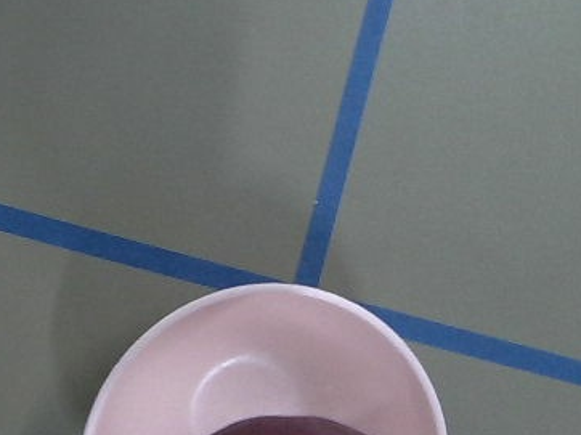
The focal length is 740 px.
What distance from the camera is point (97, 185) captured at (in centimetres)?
29.1

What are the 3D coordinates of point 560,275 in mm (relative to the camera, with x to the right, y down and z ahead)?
(114, 24, 325)

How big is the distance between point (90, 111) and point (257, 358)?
0.12 m

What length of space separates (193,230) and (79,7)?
0.10 meters

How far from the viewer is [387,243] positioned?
31.1 cm

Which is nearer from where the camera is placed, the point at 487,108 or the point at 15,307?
the point at 15,307

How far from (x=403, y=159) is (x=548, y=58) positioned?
0.08 meters

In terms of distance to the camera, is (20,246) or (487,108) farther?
(487,108)

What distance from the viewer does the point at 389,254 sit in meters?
0.31

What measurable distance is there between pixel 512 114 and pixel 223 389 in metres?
0.16

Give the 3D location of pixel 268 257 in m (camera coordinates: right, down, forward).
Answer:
(-0.009, 0.016, 0.304)

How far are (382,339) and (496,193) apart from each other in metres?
0.09

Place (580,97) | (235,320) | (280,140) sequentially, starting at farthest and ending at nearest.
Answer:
1. (580,97)
2. (280,140)
3. (235,320)

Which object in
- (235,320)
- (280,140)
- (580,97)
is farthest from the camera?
(580,97)

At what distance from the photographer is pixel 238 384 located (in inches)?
11.50

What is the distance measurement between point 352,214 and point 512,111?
81mm

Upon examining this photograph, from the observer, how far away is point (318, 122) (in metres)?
0.30

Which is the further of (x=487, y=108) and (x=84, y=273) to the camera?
(x=487, y=108)

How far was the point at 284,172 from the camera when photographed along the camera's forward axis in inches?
11.93

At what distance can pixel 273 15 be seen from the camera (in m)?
0.30

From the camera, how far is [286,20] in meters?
0.30

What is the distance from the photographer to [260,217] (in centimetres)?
30.3

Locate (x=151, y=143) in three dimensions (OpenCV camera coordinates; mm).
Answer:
(-55, -29, 293)
